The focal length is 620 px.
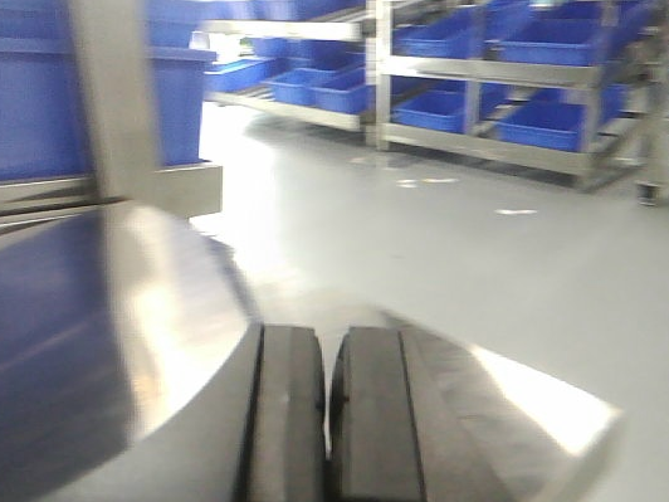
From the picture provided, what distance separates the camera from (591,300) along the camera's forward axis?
196.2 centimetres

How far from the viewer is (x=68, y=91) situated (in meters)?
0.68

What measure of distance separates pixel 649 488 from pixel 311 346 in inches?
55.41

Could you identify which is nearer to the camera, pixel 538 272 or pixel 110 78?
pixel 110 78

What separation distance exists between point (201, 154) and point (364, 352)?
2.603 ft

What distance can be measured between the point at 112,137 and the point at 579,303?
1.62 m

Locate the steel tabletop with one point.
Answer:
(164, 323)

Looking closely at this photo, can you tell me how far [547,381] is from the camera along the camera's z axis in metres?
0.38

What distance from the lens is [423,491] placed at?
76mm

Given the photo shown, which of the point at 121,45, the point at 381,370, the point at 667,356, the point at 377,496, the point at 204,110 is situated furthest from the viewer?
the point at 667,356

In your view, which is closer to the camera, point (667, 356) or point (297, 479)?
point (297, 479)

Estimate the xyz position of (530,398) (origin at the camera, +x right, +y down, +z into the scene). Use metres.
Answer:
(0.111, 0.084, 0.362)

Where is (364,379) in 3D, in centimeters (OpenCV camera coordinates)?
(0.5, 2.0, 9.7)

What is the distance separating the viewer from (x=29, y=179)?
68.2cm

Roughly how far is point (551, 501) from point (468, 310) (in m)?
1.66

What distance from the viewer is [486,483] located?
0.08 metres

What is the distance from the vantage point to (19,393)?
1.160 ft

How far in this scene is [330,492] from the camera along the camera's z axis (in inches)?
3.20
